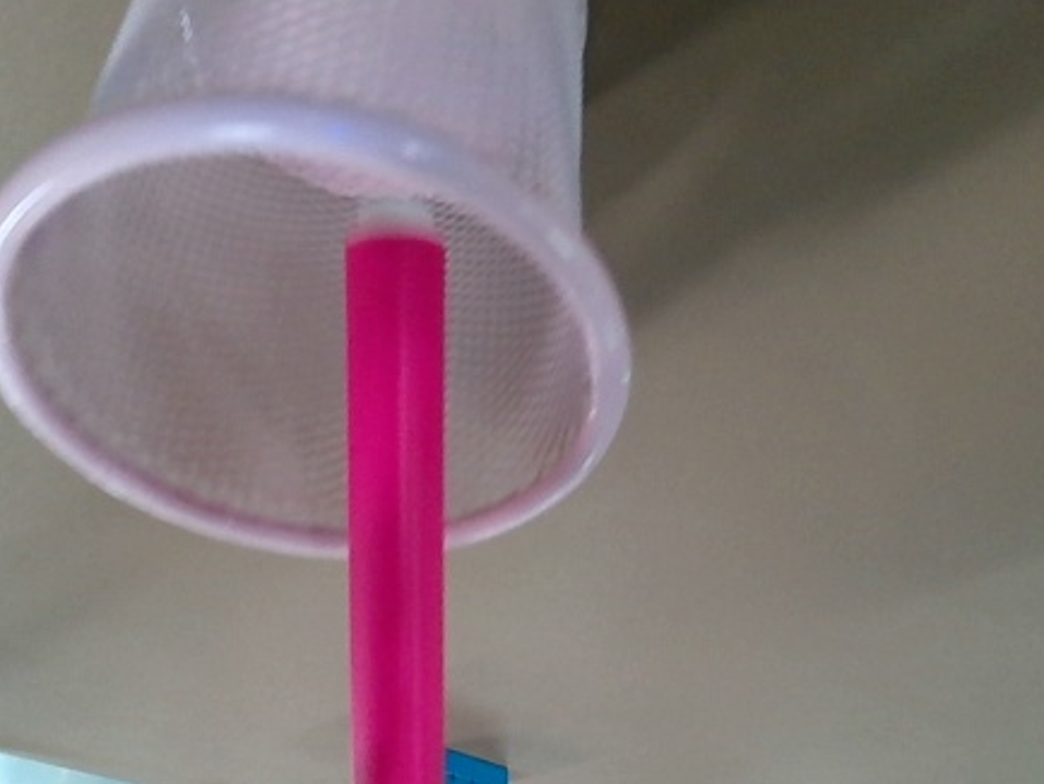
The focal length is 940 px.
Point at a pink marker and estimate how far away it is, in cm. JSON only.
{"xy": [393, 246], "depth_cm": 12.2}
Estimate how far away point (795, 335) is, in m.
0.248
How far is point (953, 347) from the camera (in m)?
0.249
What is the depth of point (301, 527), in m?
0.164
